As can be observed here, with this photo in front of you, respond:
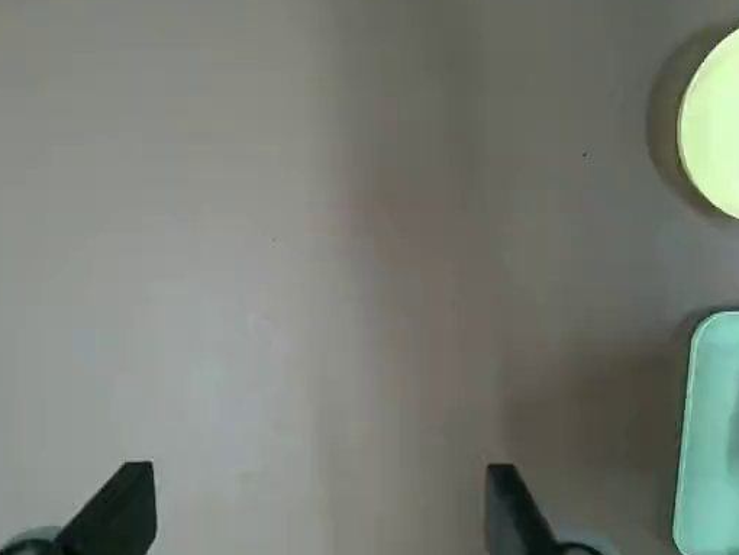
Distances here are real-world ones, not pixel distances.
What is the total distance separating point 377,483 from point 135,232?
1.101ft

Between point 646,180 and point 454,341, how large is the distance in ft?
0.781

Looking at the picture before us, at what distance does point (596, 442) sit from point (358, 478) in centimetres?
24.2

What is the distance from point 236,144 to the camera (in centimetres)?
50.8

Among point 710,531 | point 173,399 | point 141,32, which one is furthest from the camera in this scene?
point 710,531

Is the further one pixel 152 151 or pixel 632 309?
pixel 632 309

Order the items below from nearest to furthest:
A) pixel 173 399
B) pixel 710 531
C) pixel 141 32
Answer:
pixel 141 32, pixel 173 399, pixel 710 531

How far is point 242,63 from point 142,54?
8.8 cm

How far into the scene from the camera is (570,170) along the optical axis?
0.534m

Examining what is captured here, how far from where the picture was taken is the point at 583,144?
0.532 metres

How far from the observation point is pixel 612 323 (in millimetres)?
555

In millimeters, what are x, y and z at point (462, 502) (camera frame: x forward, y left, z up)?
(565, -94, -228)

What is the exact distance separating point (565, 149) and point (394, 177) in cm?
16.2

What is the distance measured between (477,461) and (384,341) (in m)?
0.156

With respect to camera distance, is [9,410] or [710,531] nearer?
[9,410]

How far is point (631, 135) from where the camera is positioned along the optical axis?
53.5 centimetres

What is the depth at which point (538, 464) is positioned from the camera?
0.566 m

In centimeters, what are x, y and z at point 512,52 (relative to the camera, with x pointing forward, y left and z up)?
(51.8, -12.9, 20.4)

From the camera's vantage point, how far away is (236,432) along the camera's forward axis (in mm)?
539

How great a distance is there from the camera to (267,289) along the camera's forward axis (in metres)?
0.525

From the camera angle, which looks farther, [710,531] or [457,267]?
[710,531]

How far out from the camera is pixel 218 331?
1.727 ft

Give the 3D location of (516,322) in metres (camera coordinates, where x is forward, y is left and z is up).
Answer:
(0.547, -0.142, -0.044)
